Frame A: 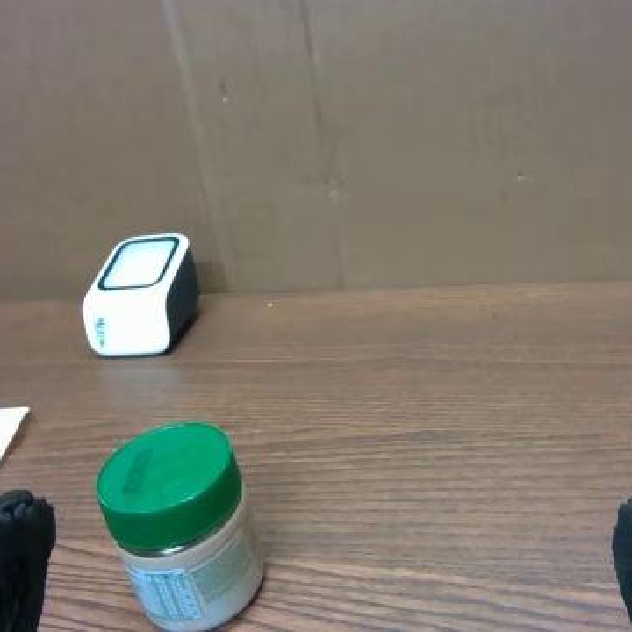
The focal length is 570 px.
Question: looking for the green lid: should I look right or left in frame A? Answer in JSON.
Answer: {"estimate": "left"}

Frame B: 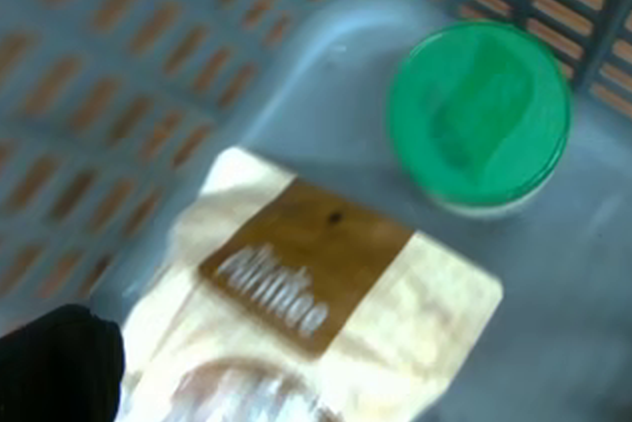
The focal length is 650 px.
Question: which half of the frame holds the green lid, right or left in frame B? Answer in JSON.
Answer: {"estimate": "right"}

